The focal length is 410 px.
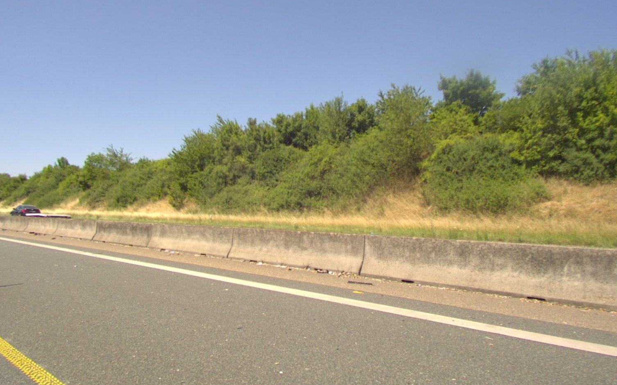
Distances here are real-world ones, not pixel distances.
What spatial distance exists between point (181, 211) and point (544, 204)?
35.7 metres

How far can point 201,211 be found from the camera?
44044 mm

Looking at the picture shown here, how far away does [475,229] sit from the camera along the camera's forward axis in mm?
24958

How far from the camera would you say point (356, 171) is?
3580cm

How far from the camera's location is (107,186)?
62996 mm

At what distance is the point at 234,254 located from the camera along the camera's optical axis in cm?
1036

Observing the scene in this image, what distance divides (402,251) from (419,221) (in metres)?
21.5

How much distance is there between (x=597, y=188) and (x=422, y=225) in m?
10.6

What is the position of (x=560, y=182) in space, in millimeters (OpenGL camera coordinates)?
(16291, 613, -27670)

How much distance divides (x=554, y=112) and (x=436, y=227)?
12.4m

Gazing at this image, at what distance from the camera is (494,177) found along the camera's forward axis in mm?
28642

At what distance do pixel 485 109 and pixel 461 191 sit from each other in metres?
15.7

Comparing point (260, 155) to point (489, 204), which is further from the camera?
point (260, 155)

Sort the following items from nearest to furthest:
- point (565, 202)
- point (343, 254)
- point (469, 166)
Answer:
point (343, 254)
point (565, 202)
point (469, 166)

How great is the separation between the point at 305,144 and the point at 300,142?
1036 millimetres

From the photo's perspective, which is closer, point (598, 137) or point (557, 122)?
point (598, 137)

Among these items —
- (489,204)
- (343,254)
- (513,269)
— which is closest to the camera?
(513,269)

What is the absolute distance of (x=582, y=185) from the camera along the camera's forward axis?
2656cm

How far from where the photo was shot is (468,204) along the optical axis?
91.7 ft

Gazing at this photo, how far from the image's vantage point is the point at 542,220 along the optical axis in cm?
2475

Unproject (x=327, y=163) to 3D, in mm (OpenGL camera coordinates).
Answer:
(1730, 2591, -38147)

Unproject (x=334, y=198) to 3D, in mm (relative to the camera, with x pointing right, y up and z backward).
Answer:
(2166, -528, -35453)

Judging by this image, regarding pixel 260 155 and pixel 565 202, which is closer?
pixel 565 202
